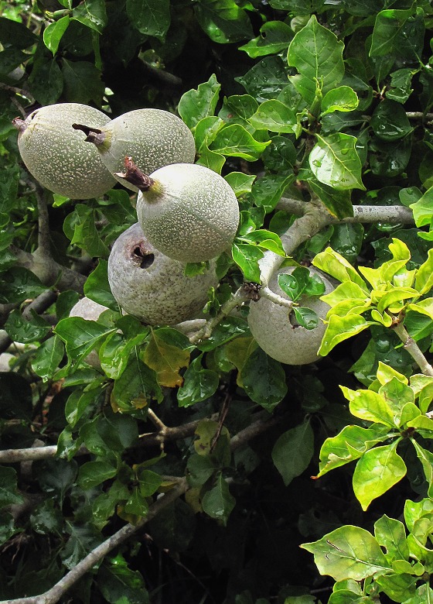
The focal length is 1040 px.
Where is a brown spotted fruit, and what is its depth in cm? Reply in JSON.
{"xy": [185, 210], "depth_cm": 63.9}
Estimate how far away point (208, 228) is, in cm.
65.3
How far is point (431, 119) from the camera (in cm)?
86.5
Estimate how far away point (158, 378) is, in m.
0.824
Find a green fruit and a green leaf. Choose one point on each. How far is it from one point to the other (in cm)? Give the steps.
Green fruit: at (142, 141), depth ≈ 67.4 cm
Green leaf: at (348, 554), depth ≈ 68.7 cm
Offset across the image ≈ 30.2 cm
Depth offset = 68.7 − 67.4 = 1.3 cm
Straight-line distance = √(offset across the image² + depth offset²) = √(30.2² + 1.3²) = 30.2 cm
